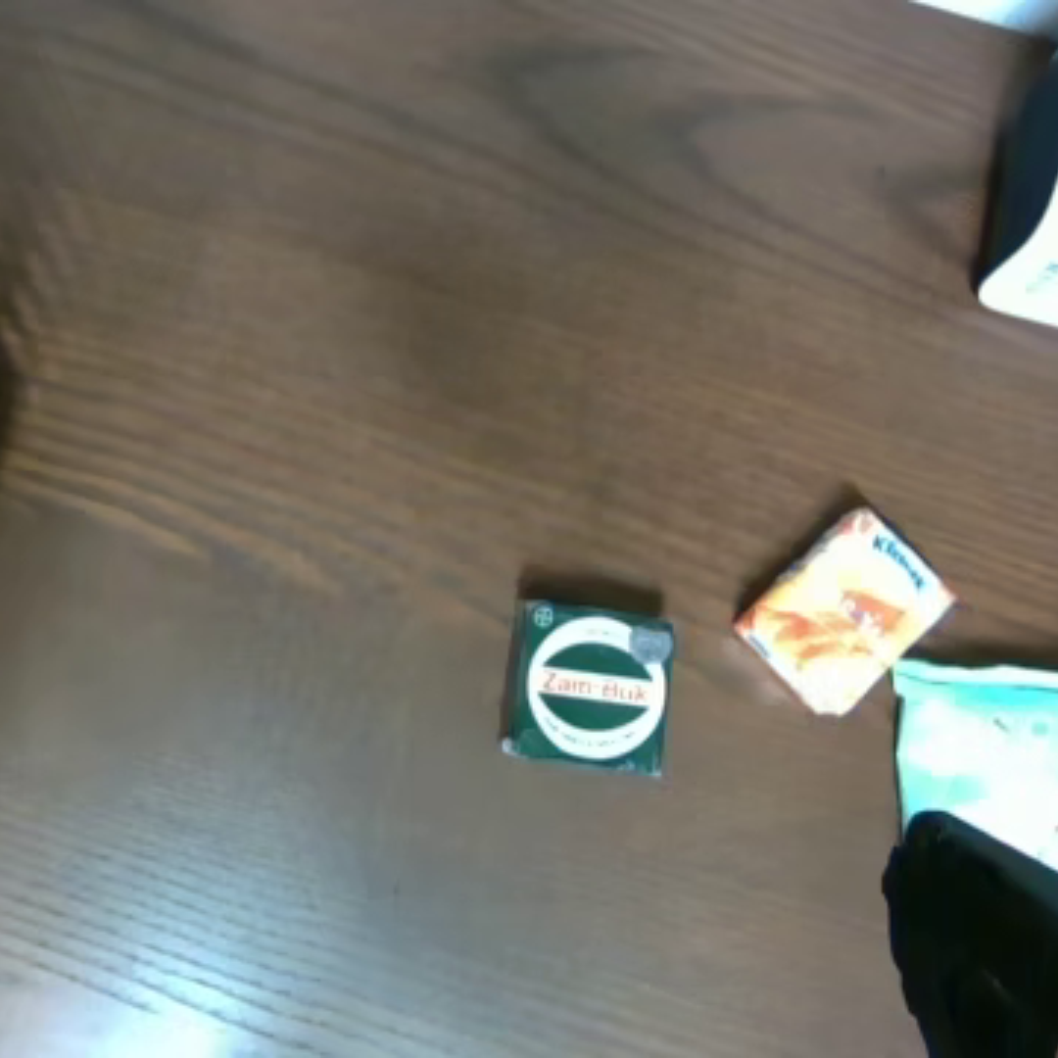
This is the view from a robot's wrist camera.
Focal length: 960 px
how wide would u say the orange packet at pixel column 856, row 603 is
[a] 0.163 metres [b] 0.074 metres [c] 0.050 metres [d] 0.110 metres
b
